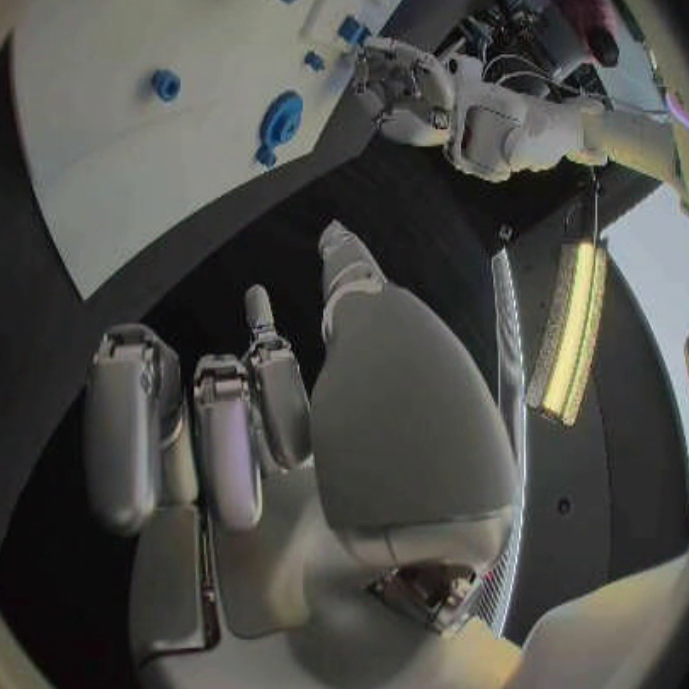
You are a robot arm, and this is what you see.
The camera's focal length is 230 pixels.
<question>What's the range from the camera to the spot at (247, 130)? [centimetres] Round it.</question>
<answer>The spot at (247, 130) sits about 18 cm away.</answer>
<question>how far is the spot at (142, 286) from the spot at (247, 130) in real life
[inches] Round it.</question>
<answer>Close to 7 in.</answer>
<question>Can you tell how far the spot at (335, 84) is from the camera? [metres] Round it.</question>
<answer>About 0.25 m.</answer>
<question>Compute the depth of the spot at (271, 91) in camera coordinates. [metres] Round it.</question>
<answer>The depth is 0.16 m.</answer>
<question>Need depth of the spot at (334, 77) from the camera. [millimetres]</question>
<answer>Estimated at 231 mm.</answer>
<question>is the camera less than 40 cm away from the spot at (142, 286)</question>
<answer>yes</answer>
